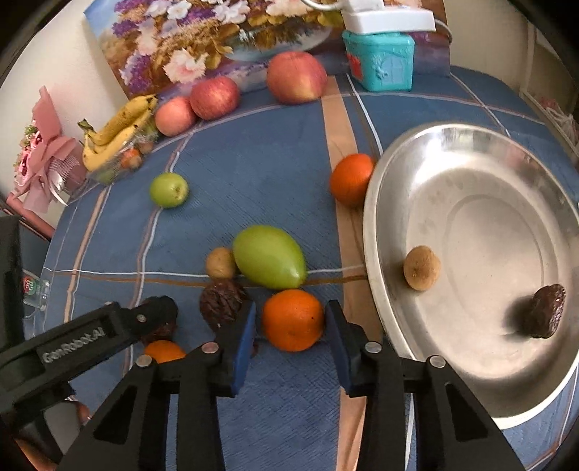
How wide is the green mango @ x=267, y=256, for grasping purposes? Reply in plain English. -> About 0.041 metres, judging by the image.
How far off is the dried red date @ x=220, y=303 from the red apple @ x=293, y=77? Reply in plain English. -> My estimate is 0.239 metres.
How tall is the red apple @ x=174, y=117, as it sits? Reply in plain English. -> It stands 0.049 metres high.
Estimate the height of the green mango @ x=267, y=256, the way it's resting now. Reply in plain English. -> Its top is 0.030 metres up.
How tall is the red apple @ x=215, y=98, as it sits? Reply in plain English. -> Its top is 0.049 metres up.
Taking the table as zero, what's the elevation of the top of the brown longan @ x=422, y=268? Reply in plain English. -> It reaches 0.018 metres.
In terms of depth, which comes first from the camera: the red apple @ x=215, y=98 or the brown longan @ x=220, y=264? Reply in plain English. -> The closer one is the brown longan.
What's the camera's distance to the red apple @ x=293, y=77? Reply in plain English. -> Approximately 0.195 metres.
